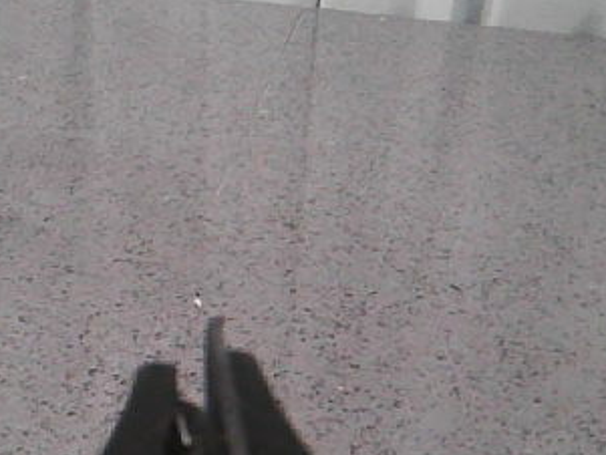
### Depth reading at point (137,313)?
approx. 42.8 centimetres

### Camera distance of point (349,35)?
approx. 73.4 centimetres

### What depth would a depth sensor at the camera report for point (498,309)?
approx. 45.7 centimetres

